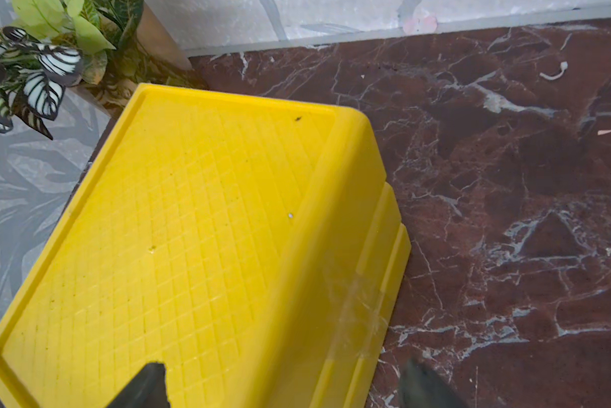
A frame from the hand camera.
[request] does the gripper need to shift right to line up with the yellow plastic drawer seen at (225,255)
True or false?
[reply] False
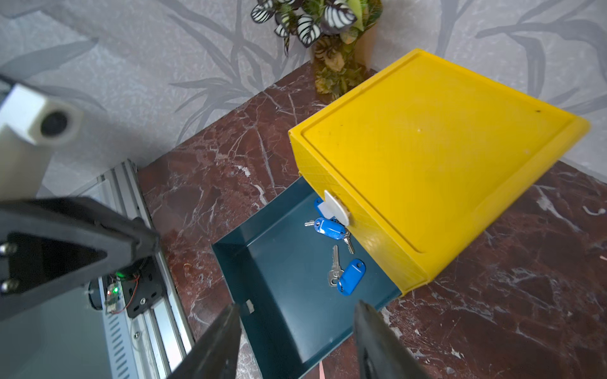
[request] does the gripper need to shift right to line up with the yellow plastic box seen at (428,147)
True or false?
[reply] True
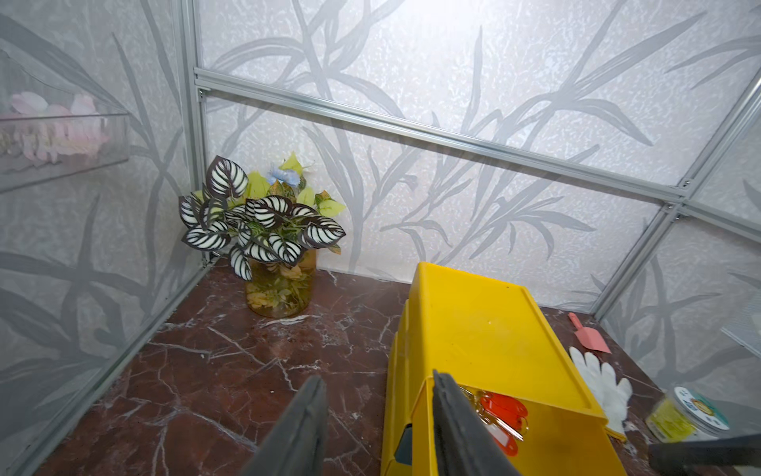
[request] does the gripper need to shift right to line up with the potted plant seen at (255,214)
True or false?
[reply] False
